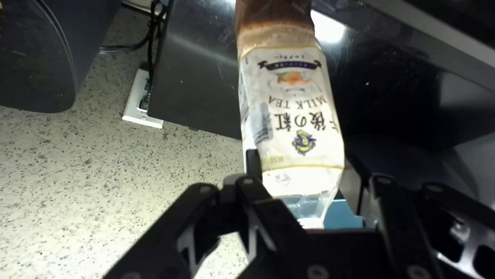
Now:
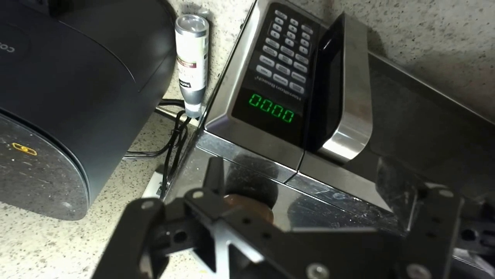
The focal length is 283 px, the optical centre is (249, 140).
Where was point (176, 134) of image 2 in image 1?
[154, 25]
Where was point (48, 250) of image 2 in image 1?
[44, 147]
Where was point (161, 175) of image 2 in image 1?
[146, 71]
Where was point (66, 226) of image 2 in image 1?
[57, 125]
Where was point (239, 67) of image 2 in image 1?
out of view
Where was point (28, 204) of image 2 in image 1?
[9, 97]
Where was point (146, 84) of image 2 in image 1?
out of view
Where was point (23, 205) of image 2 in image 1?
[4, 100]
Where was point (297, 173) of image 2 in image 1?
out of view
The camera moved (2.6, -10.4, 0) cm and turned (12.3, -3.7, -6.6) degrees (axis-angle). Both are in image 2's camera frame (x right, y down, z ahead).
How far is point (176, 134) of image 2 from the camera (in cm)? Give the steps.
In image 1: (154, 25)
Lens distortion: small
Without the rotation = (154, 25) rotated by (-12.3, 3.7, 6.6) degrees = (188, 84)
Parallax in y = 84 - 134 = -50 px
Pixels from centre = 84 - 140 = -56 px
Depth = (focal length · move down - pixels from centre · move ahead) / parallax = (283 · (-10.4) - (-56) · 0) / (-50) = (-2943.2 - 0) / (-50) = -2943.2 / (-50) = 58.9 cm
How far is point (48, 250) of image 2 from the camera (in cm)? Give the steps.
In image 1: (44, 147)
Lens distortion: small
Without the rotation = (44, 147) rotated by (-12.3, 3.7, 6.6) degrees = (64, 185)
Parallax in y = 185 - 250 = -65 px
Pixels from centre = 185 - 140 = 45 px
Depth = (focal length · move down - pixels from centre · move ahead) / parallax = (283 · (-10.4) - 45 · 0) / (-65) = (-2943.2 - 0) / (-65) = -2943.2 / (-65) = 45.3 cm
